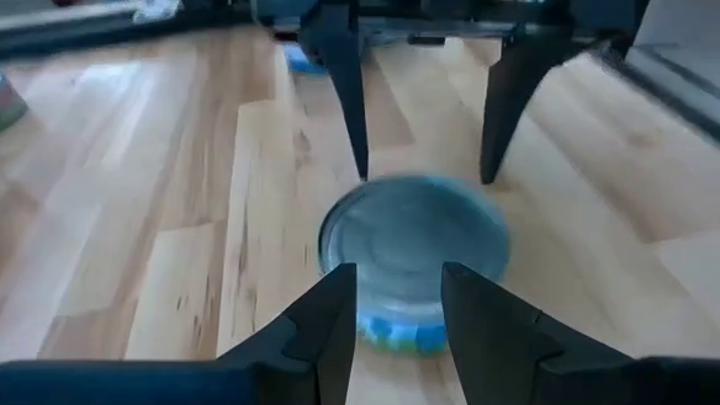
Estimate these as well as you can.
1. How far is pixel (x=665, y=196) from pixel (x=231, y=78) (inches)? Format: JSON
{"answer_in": 14.4}
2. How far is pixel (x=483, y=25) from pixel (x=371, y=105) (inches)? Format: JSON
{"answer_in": 5.7}
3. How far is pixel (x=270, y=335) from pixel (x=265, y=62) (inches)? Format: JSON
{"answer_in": 15.6}
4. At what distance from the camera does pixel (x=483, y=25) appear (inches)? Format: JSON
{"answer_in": 7.8}
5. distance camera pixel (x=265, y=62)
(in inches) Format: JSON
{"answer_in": 16.3}
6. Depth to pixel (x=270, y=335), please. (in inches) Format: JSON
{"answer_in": 2.5}
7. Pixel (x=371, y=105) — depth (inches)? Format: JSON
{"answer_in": 13.1}
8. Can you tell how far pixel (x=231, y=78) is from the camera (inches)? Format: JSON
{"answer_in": 15.5}
